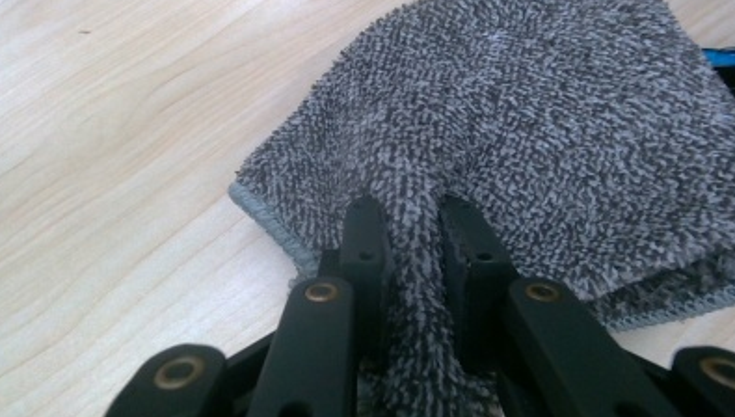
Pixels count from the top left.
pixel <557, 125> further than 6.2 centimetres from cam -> yes
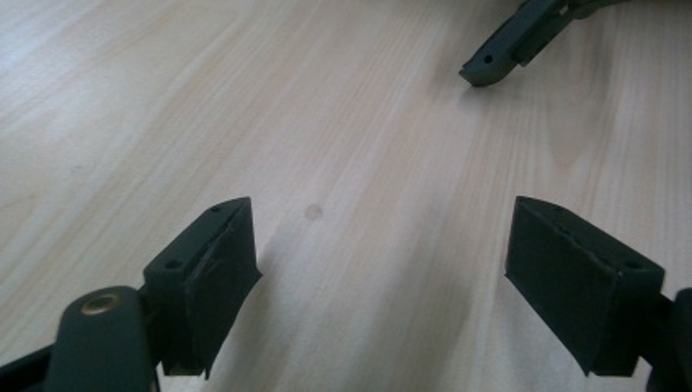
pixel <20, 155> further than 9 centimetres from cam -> yes
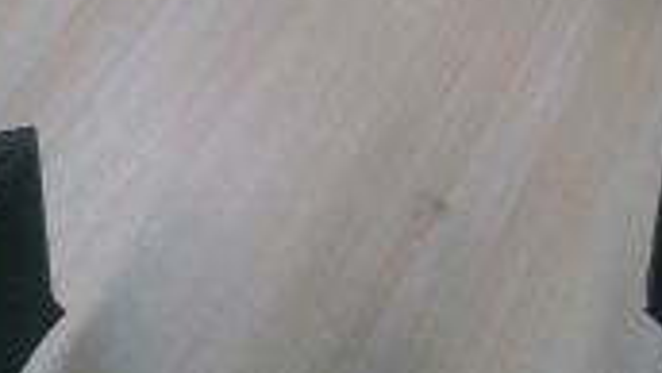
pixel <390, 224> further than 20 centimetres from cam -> no
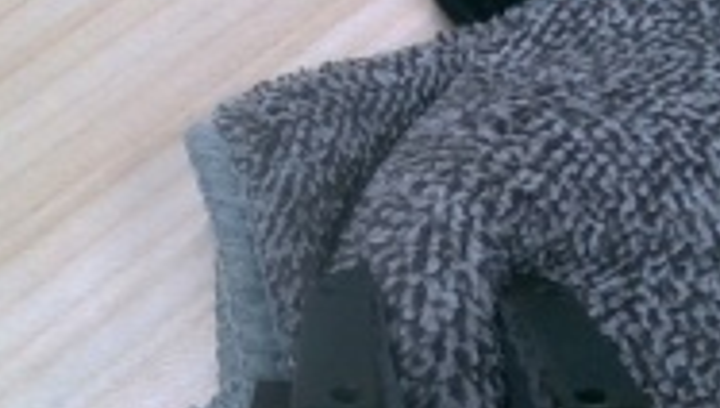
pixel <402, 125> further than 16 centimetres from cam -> no
